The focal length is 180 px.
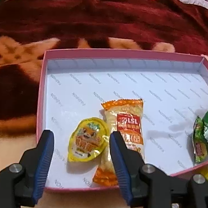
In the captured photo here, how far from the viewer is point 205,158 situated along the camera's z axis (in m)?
0.18

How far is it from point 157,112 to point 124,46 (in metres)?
0.15

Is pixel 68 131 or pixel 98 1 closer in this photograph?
pixel 68 131

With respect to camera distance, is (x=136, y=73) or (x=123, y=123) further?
(x=136, y=73)

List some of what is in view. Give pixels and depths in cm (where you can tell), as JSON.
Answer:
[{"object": "orange cracker packet", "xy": [124, 132]}, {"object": "shallow pink tray", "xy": [42, 78], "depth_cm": 18.4}, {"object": "yellow jelly cup", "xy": [86, 144], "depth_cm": 15.6}]

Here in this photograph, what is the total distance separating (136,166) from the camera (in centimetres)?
8.5

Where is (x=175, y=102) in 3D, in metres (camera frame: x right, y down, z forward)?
(0.102, -0.001, 0.233)

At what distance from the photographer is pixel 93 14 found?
42.2cm

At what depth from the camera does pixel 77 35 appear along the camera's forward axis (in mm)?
312

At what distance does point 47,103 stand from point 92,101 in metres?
0.05

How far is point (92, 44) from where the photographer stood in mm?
296

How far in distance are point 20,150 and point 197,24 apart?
2.175ft

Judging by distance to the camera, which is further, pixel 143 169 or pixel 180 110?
pixel 180 110

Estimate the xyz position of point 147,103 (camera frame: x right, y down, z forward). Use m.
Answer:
(0.056, 0.000, 0.222)

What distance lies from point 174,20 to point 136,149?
550mm

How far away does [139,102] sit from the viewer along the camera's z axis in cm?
20.8

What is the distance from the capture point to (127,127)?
168mm

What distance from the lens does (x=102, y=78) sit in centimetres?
23.7
